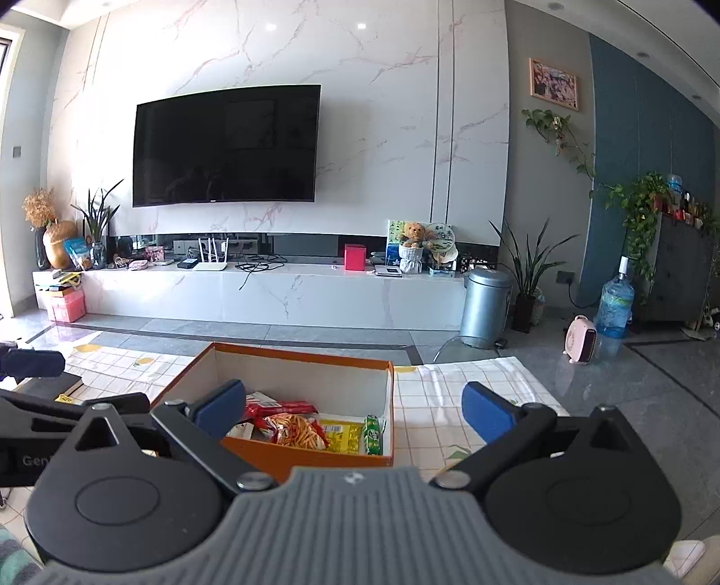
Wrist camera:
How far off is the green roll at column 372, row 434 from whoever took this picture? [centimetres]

Approx. 46.8 cm.

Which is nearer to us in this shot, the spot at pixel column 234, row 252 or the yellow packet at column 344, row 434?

The yellow packet at column 344, row 434.

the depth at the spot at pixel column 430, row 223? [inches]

Approx. 78.5 in.

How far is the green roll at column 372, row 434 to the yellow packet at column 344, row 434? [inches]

Approx. 1.7 in.

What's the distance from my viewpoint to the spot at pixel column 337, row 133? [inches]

Approx. 70.7 in.

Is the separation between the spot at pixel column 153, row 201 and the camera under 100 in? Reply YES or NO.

YES.

